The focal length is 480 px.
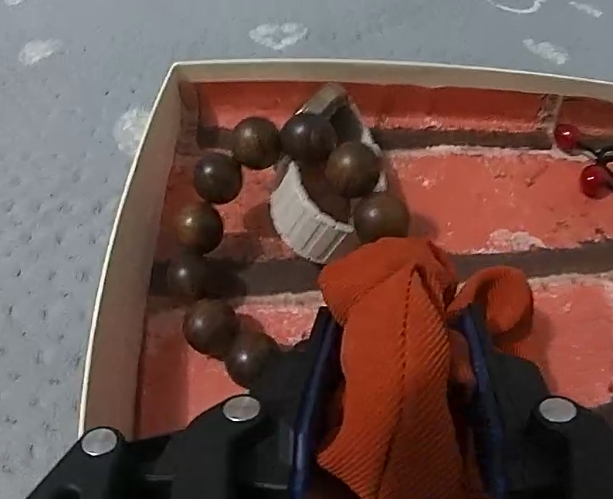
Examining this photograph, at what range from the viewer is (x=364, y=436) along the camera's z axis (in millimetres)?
80

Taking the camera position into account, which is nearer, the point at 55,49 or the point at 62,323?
the point at 62,323

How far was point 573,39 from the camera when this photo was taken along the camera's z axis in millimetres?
331

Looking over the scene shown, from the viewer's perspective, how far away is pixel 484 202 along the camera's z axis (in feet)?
0.681

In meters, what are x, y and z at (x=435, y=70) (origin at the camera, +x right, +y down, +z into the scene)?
(0.063, -0.090, 0.222)

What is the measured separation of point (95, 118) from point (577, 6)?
1.491 feet

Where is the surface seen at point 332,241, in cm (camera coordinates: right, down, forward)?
(0.9, -0.3, 16.3)

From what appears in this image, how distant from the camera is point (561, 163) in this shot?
22.5cm

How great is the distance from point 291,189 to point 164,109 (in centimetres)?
8.1

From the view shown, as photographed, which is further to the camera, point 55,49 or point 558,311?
point 55,49

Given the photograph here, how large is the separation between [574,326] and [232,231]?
0.145 m

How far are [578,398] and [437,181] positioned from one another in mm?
117

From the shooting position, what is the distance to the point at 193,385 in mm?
157

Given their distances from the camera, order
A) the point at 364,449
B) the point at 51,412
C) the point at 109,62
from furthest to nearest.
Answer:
the point at 109,62 → the point at 51,412 → the point at 364,449

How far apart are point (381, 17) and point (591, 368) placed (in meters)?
0.284

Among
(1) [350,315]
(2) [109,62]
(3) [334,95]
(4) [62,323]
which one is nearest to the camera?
(1) [350,315]

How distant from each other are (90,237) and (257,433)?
15.3 centimetres

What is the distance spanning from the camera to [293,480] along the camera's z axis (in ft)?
0.224

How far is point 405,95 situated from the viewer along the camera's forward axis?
0.232 metres

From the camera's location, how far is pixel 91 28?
317 millimetres

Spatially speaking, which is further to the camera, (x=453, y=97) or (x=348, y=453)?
(x=453, y=97)

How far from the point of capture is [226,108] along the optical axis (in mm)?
233

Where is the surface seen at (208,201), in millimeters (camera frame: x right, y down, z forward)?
(-37, -17, 176)
